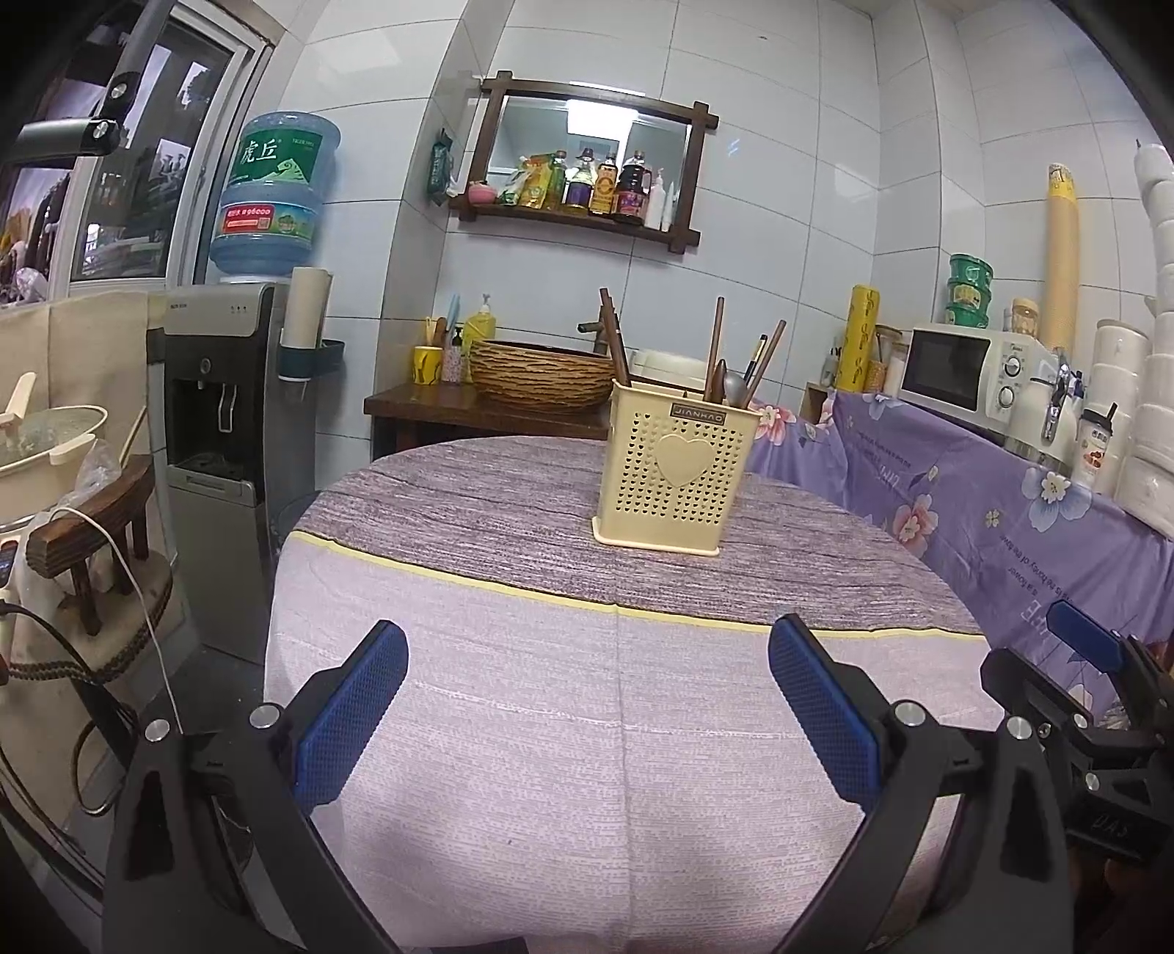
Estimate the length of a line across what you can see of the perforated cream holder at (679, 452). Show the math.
True span ≈ 13.3 cm
Edges: (605, 460), (739, 482)
Span in pixels = √((739 − 605)² + (482 − 460)²) = 136 px
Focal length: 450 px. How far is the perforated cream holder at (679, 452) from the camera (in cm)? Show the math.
Distance from the camera = focal length × true span / span in pixels = 450 × 13.3 / 136 = 44.0 cm
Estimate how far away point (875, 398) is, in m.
1.04
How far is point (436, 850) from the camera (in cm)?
13.5
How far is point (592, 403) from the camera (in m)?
1.06
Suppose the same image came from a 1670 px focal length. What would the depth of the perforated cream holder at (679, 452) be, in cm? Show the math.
Distance from the camera = focal length × true span / span in pixels = 1670 × 13.3 / 136 = 163.3 cm
